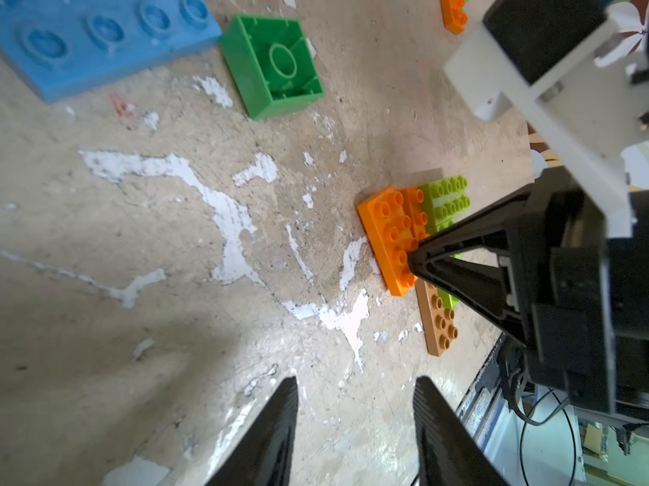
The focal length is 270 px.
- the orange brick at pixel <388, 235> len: 6.4 cm
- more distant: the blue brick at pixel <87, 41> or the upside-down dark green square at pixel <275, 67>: the upside-down dark green square
